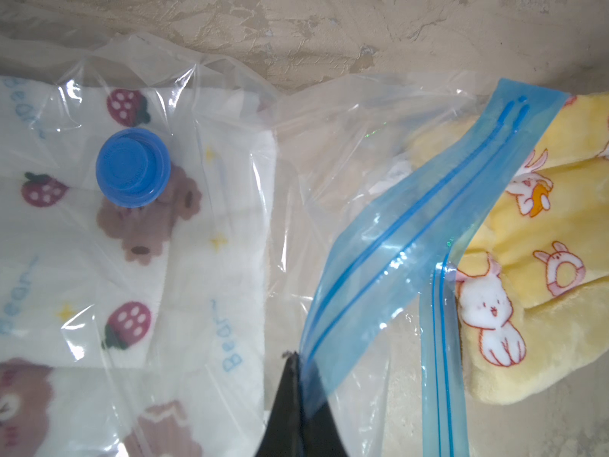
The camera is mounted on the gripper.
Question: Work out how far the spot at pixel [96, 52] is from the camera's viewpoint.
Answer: Maybe 22.6 centimeters.

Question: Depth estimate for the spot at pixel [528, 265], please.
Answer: I'd say 27.1 centimeters.

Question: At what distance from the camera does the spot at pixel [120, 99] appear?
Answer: It's 22.5 centimeters away.

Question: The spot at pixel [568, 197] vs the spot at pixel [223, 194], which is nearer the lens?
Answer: That's the spot at pixel [223, 194].

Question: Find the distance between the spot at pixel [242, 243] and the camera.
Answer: Depth: 23.0 centimeters.

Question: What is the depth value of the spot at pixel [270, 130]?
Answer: The depth is 24.9 centimeters.

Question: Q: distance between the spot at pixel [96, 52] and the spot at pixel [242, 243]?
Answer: 20.7 centimeters or so.

